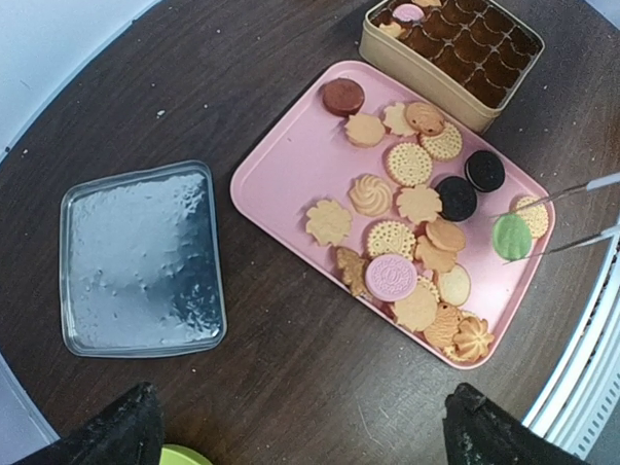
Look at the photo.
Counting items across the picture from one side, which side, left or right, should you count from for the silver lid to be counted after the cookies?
right
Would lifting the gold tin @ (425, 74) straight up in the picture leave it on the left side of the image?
no
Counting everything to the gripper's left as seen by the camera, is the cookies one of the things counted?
no
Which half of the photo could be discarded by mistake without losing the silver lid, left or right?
right
